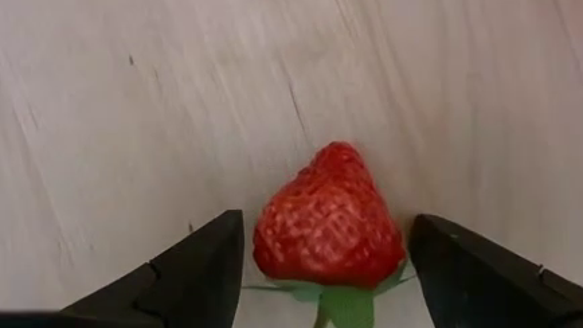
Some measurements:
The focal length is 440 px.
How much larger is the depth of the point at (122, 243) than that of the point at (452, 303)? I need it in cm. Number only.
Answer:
2.9
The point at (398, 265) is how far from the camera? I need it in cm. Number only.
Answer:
9.0
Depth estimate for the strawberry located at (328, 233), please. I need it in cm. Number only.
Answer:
8.5
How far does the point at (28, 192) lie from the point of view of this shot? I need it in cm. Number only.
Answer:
11.7
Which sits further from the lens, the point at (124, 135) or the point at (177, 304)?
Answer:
point at (124, 135)
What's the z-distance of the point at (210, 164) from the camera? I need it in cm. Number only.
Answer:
11.0
